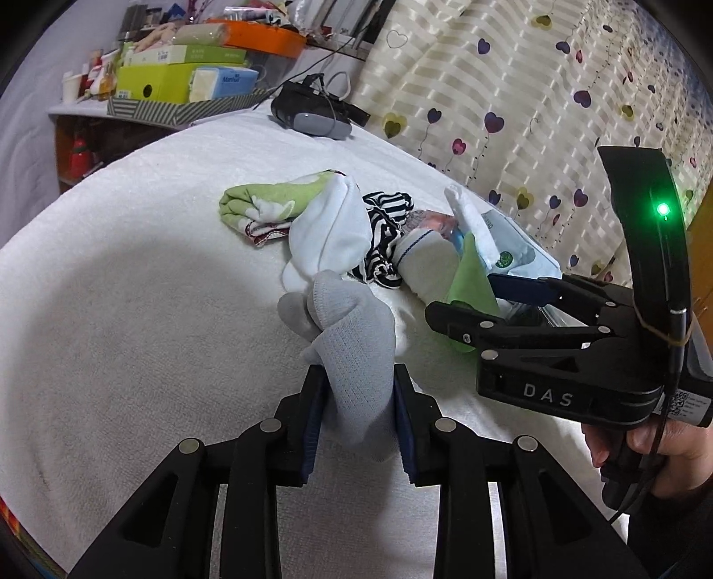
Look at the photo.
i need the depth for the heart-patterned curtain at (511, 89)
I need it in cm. 49.8
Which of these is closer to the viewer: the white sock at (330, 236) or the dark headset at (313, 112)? white sock
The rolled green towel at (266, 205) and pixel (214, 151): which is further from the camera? pixel (214, 151)
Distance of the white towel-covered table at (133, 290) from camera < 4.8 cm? No.
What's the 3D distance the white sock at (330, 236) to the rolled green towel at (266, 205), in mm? 47
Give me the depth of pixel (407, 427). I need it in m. 0.080
